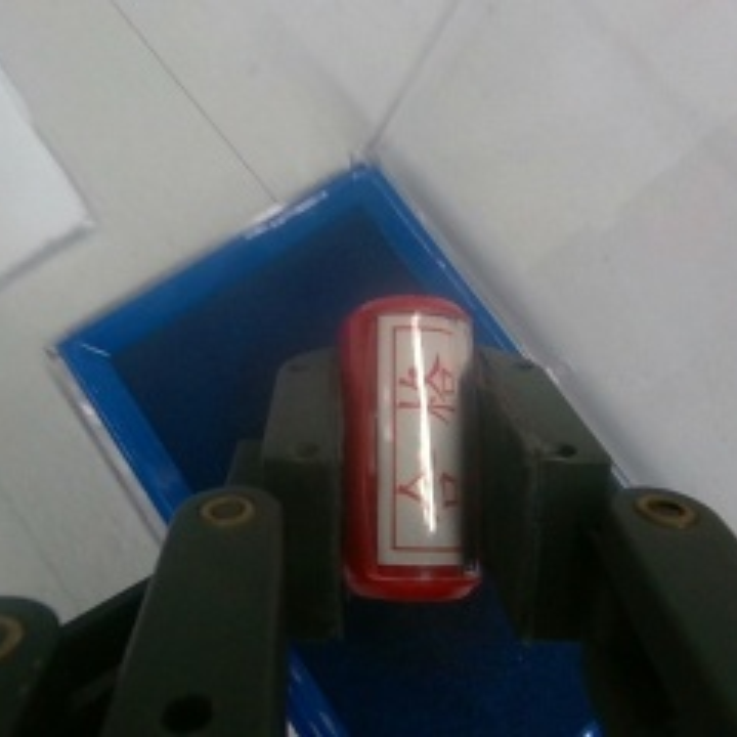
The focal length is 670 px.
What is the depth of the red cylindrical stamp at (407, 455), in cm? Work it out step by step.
True size: about 4.1 cm
Edge pixels: (404, 299), (411, 600)
Size in the image = sqrt((411 - 404)^2 + (600 - 299)^2) = 301 px
Distance = focal length * true size / size in the image = 670 * 4.1 / 301 = 9.1 cm
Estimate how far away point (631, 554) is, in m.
0.064
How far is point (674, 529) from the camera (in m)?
0.068
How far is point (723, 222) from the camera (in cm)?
17.7
